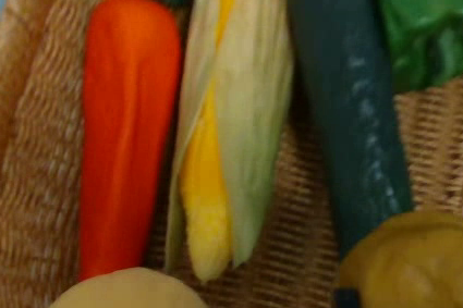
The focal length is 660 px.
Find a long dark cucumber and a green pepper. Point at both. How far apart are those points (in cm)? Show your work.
Long dark cucumber: pixel (350, 108), depth: about 29.9 cm
Green pepper: pixel (442, 24), depth: about 30.8 cm
Offset in the image plane: about 5.9 cm
Depth offset = 30.8 - 29.9 = 0.9 cm
Straight-line distance = sqrt(offset in the image plane^2 + depth offset^2) = sqrt(5.9^2 + 0.9^2) = 6.0 cm
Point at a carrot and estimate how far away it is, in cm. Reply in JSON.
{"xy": [128, 130], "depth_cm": 30.6}
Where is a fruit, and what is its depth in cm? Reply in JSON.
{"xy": [426, 282], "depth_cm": 18.3}
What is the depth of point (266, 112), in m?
0.310
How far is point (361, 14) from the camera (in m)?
0.300
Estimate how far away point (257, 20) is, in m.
0.312
